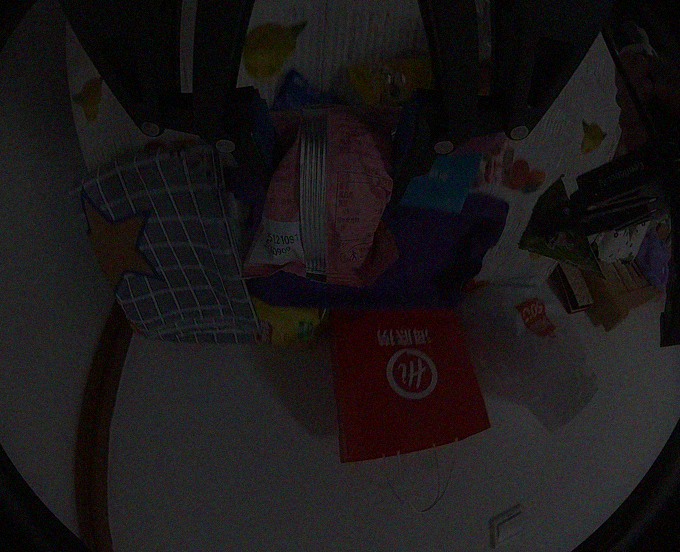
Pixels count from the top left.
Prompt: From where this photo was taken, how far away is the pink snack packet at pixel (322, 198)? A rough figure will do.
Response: Somewhere near 9 centimeters.

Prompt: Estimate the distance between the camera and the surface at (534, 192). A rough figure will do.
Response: It's roughly 32 centimeters from the lens.

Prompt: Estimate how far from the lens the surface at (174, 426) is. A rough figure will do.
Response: Roughly 35 centimeters from the viewpoint.

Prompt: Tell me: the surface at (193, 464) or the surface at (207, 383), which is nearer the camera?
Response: The surface at (193, 464), it seems.

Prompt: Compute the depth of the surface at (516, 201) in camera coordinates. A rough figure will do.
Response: 33 centimeters or so.

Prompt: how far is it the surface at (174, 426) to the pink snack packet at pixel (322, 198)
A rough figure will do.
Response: approx 51 centimeters

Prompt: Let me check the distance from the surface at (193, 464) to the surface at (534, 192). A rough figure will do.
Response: Estimated: 73 centimeters.

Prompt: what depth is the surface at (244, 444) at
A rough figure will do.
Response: About 35 centimeters.

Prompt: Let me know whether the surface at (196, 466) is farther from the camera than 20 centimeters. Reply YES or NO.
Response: YES.

